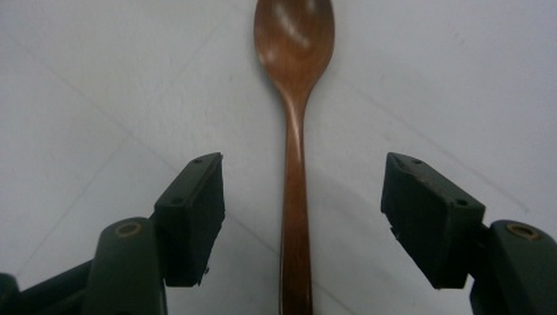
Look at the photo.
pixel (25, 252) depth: 15 centimeters
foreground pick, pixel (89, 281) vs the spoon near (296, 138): pixel (89, 281)
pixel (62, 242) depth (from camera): 15 centimeters
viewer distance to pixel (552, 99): 15 centimeters
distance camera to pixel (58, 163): 16 centimeters
